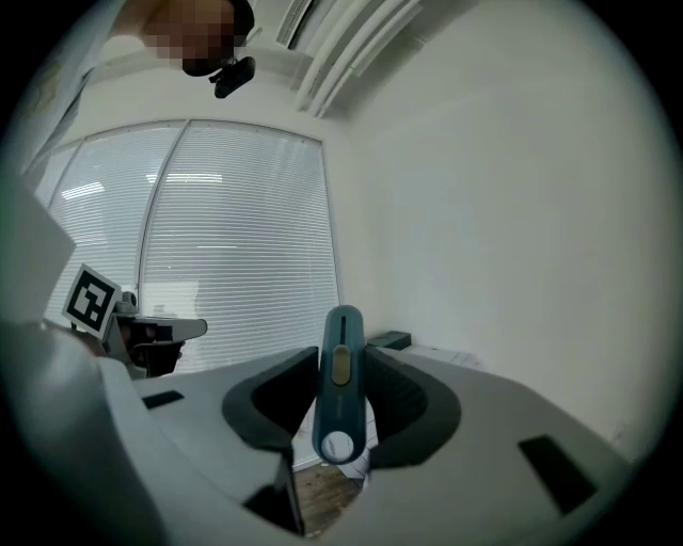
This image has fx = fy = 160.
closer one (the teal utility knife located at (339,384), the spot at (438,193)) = the teal utility knife located at (339,384)
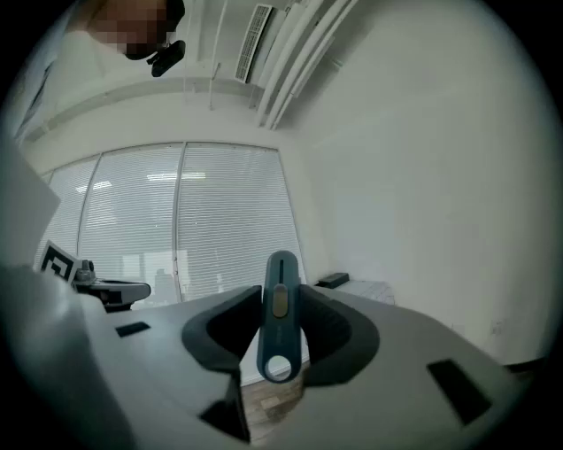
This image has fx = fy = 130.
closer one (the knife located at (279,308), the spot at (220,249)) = the knife located at (279,308)
